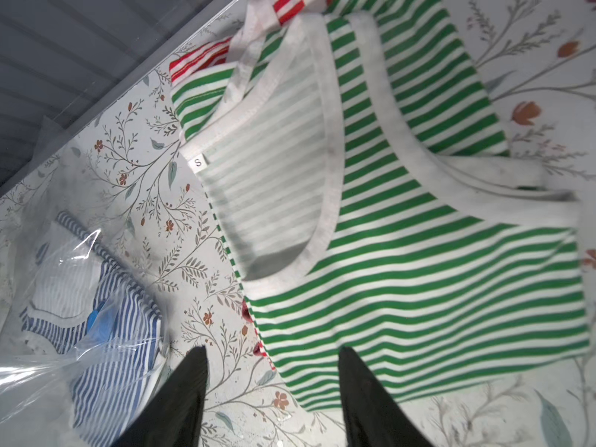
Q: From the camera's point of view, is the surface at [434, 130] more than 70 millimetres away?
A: Yes
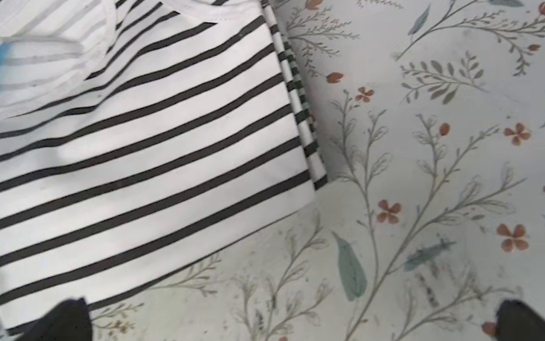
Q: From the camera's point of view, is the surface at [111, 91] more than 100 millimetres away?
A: Yes
